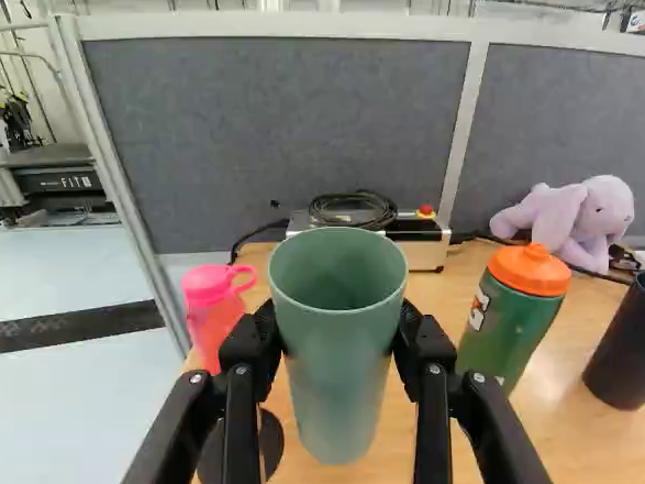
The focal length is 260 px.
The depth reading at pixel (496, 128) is 63.2 cm.
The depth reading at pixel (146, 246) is 73.1 cm.
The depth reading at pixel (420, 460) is 8.0 cm.
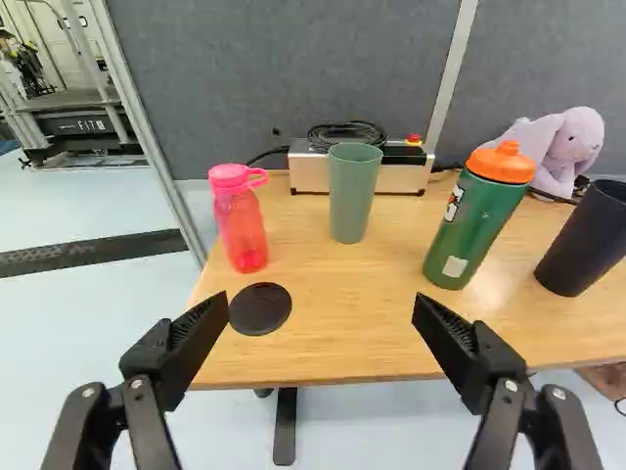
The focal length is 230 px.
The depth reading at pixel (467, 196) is 28.3 cm.
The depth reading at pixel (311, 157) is 52.8 cm.
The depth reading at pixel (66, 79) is 449.9 cm.
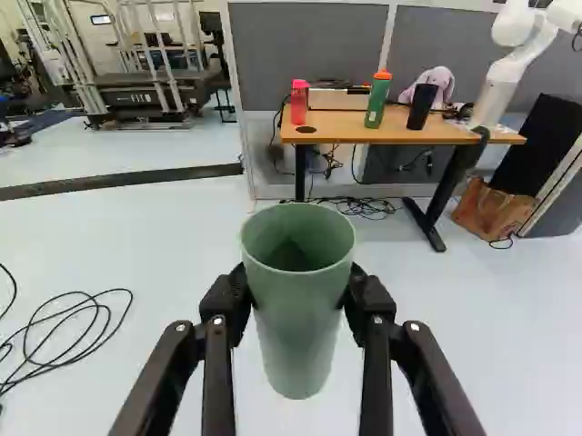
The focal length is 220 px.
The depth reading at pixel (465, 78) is 124.3 cm.
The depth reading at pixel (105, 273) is 115.4 cm.
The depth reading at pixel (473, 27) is 109.0 cm.
